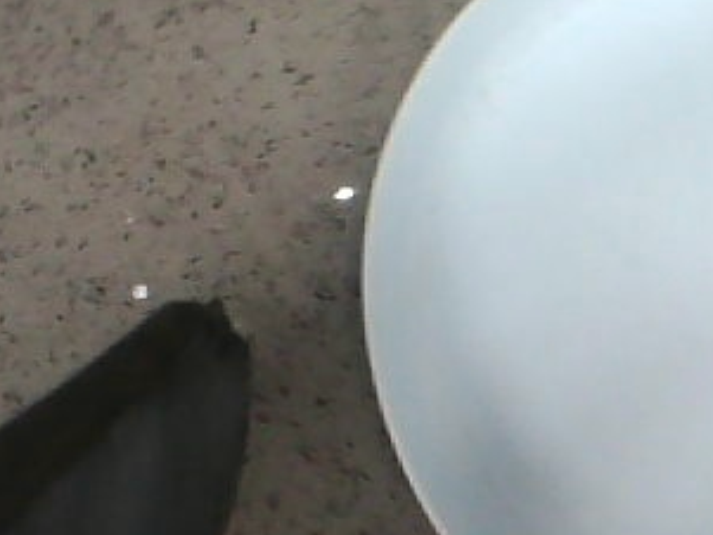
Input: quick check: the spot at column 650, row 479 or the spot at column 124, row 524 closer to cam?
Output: the spot at column 124, row 524
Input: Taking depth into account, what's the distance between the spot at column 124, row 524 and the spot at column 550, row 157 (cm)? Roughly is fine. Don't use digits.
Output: seventeen centimetres
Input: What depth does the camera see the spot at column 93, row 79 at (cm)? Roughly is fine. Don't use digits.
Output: twenty-seven centimetres
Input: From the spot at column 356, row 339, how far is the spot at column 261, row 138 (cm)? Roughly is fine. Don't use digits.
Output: five centimetres
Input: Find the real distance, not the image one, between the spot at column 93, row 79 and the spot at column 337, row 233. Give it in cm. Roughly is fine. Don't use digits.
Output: seven centimetres
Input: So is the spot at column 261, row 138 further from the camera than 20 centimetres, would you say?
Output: yes
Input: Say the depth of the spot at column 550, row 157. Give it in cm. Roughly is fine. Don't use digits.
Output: twenty-five centimetres
